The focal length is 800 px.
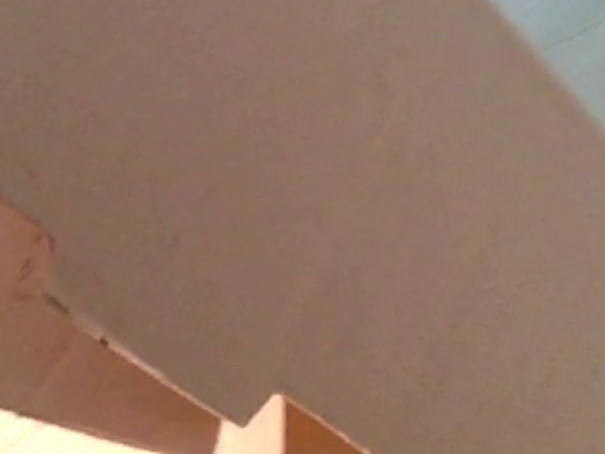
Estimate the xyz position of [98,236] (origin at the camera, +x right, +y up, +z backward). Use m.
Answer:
(-0.015, -0.001, -0.058)

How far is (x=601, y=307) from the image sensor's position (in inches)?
3.26

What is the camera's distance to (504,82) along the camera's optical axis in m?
0.08

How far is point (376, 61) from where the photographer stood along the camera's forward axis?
70 mm

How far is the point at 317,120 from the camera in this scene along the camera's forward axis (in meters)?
0.07

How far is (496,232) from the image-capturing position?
0.08 metres

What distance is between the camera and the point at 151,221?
0.06 meters

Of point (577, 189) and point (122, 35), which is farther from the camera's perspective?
point (577, 189)

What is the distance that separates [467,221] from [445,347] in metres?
0.01

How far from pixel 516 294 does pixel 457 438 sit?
0.01 meters

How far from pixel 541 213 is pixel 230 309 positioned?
33 mm

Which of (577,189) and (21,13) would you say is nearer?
(21,13)

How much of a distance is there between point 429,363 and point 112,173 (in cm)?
3.3

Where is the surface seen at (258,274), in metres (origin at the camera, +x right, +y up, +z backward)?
(-0.004, -0.004, -0.064)

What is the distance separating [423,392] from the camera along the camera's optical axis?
71 millimetres

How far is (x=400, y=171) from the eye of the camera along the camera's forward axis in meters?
0.07

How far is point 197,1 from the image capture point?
2.46 inches

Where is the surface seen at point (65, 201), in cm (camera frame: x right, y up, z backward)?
(-1.7, 0.2, -5.7)

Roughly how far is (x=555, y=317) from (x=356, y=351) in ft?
0.07
